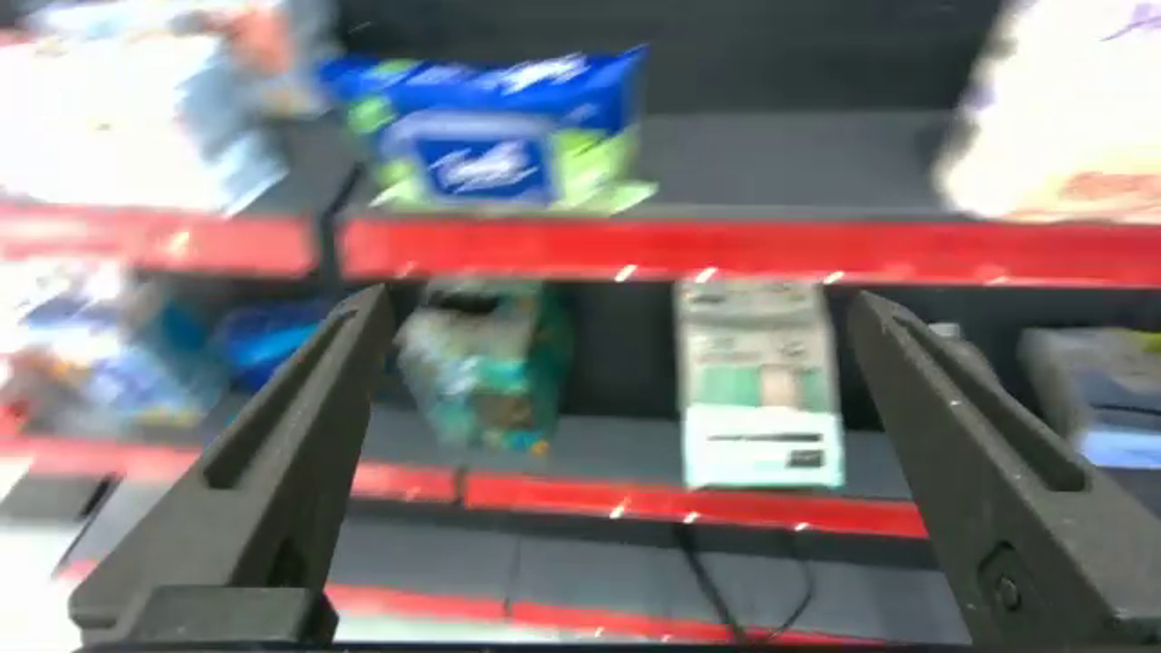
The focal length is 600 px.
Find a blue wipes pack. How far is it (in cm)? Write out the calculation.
Position in the image: (494, 136)
Edges: (484, 68), (489, 204)
Apparent size = sqrt((489 - 484)**2 + (204 - 68)**2) = 136 px
Real size ~ 8.3 cm
Distance = focal length * real size / apparent size = 600 * 8.3 / 136 = 36.6 cm
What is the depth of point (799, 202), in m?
0.398
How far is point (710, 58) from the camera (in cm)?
54.4
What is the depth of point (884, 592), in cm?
90.6
